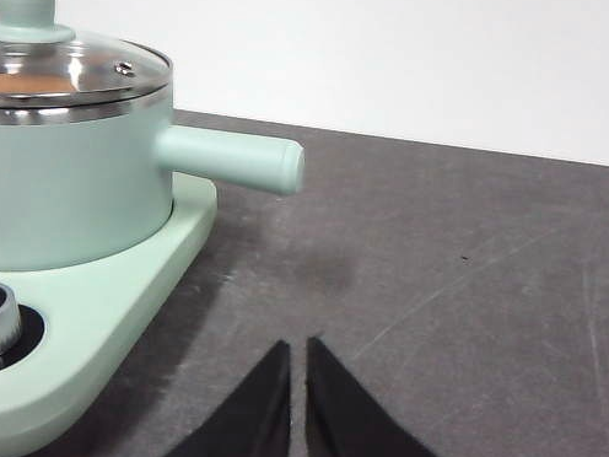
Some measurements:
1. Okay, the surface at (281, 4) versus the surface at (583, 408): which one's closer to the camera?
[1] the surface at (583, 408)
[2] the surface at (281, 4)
[1]
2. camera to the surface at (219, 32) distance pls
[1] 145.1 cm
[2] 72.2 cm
[2]
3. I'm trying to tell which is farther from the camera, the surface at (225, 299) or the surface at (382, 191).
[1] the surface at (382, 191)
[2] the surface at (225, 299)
[1]
